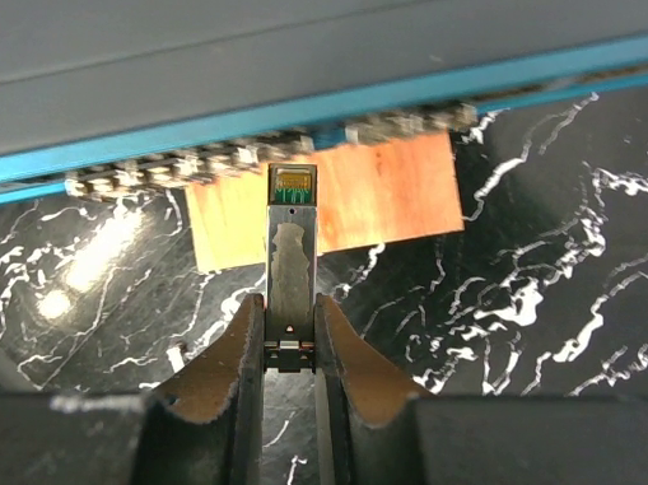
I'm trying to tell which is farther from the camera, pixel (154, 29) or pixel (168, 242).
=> The more distant is pixel (168, 242).
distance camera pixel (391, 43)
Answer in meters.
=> About 0.107 m.
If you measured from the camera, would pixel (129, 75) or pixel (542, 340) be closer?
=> Pixel (129, 75) is closest.
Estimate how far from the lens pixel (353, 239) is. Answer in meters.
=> Depth: 0.417 m.
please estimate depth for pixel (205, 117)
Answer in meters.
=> Its depth is about 0.106 m.
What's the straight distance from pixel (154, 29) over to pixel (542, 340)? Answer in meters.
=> Straight line: 0.410 m.
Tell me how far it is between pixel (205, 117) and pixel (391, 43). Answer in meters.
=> Estimated: 0.043 m.
